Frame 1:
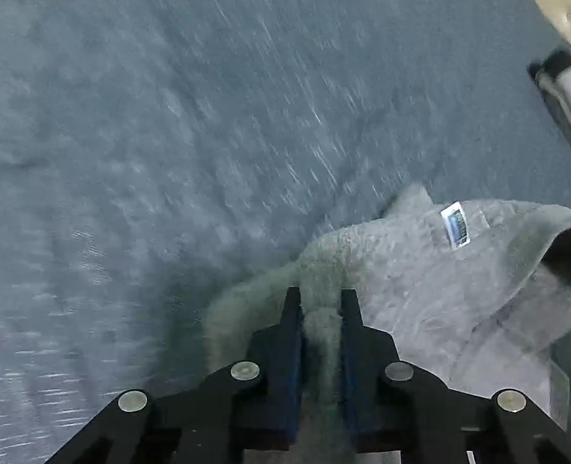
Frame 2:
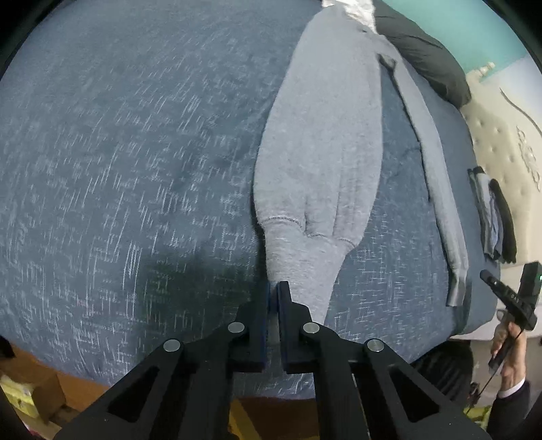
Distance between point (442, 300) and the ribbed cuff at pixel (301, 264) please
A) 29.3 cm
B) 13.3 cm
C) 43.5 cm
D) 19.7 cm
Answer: A
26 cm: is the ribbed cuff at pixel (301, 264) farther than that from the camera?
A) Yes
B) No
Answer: B
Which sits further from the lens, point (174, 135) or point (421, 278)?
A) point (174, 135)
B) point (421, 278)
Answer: B
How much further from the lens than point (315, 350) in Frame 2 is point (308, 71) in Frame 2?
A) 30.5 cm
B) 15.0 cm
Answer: B
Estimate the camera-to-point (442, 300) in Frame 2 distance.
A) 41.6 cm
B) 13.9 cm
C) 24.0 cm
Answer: C
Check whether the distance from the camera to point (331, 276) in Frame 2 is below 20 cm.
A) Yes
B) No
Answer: A
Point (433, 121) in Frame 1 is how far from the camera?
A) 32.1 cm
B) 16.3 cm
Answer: A
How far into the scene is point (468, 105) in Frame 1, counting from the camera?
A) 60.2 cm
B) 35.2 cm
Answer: B
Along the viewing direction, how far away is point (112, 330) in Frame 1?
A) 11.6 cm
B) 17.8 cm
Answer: B
